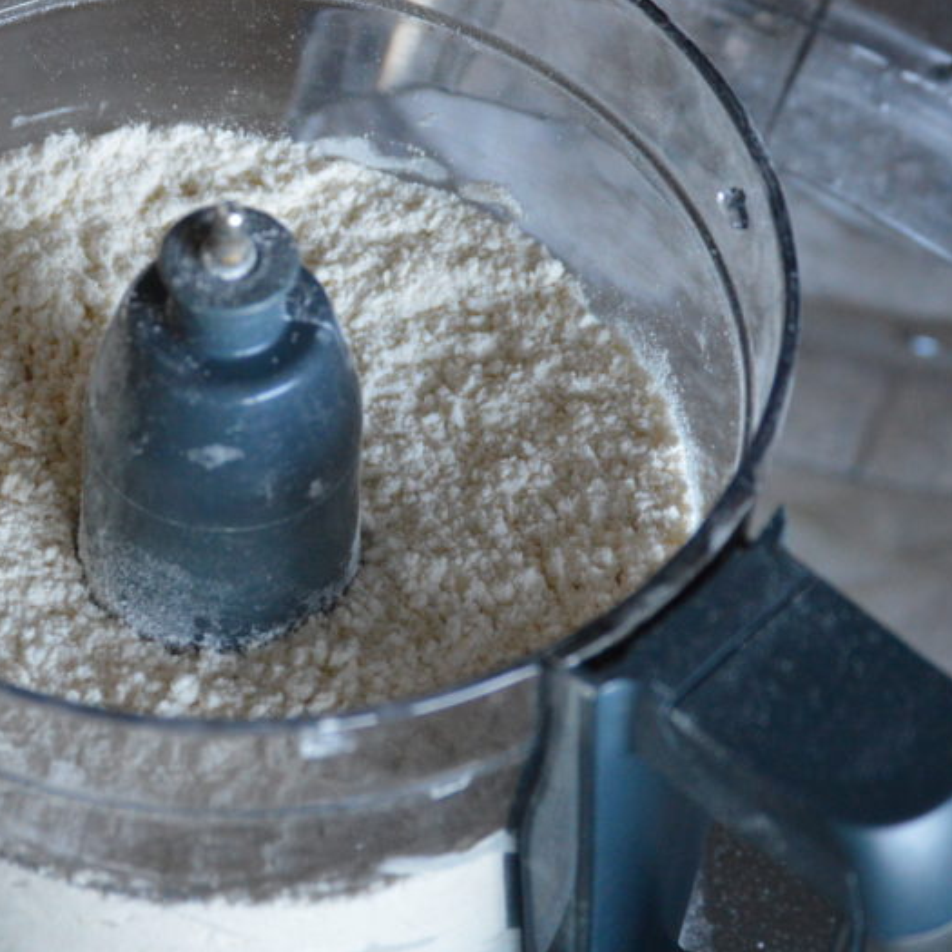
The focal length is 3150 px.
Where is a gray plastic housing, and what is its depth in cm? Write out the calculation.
Pixel: (222, 448)
Edge pixels: (211, 644), (238, 209)
Size in the image = √((238 - 211)² + (644 - 209)²) = 436 px
True size ≈ 7.2 cm
Distance = focal length · true size / size in the image = 3150 · 7.2 / 436 = 52.0 cm
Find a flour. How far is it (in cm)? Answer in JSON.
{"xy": [2, 586], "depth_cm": 54.8}
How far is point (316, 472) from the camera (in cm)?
52.4
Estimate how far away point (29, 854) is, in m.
0.516
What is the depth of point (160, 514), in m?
0.527
